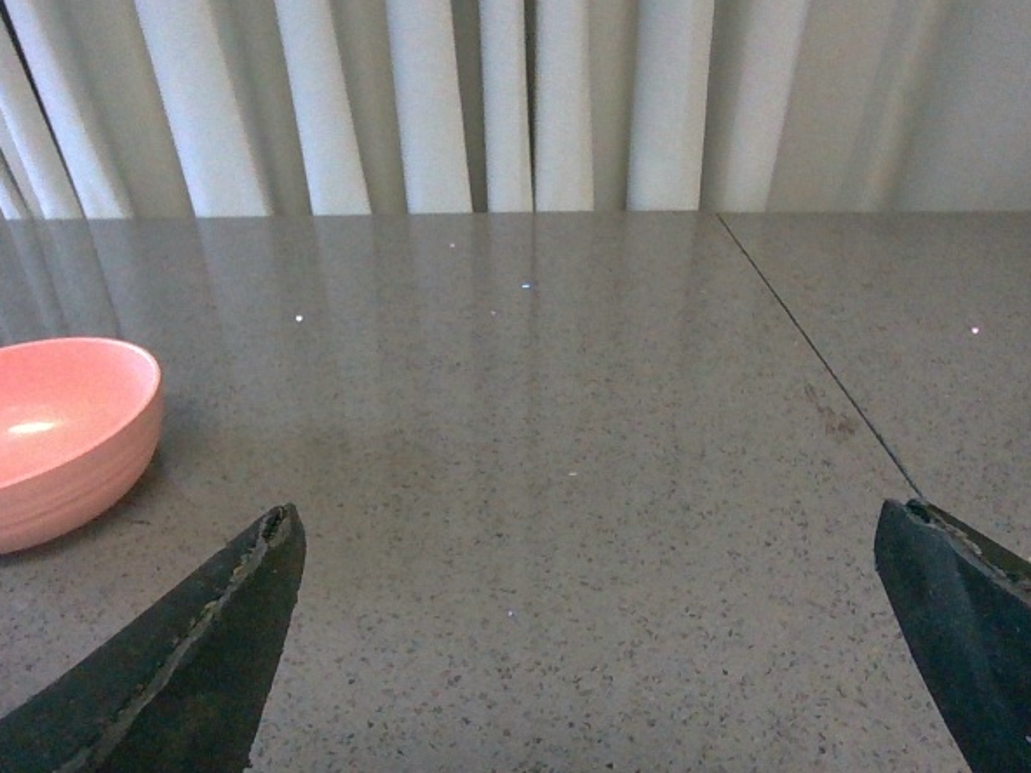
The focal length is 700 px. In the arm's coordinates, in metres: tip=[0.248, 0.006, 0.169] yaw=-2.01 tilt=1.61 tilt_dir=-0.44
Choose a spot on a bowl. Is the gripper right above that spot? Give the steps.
Bowl: pixel (56, 416)
Where the gripper would land: below the picture
Error right in the picture ~ -0.268 m
Error up in the picture ~ 0.249 m
Picture right, in the arm's axes = (cos(yaw), sin(yaw)) = (cos(-2.01), sin(-2.01)) = (-0.425, -0.905)
Picture up, in the arm's axes = (-sin(yaw), cos(yaw)) = (0.905, -0.425)
Move = error right * picture right + error up * picture up = -0.268 * (-0.425, -0.905) + 0.249 * (0.905, -0.425) = (0.339, 0.137) m
Target = tip + move = (0.248, 0.006) + (0.339, 0.137) = (0.587, 0.143) m
Distance to move = sqrt(0.339**2 + 0.137**2) = 0.366 m
Lined up (within 0.02 m)? 0.366 >= 0.02, so no
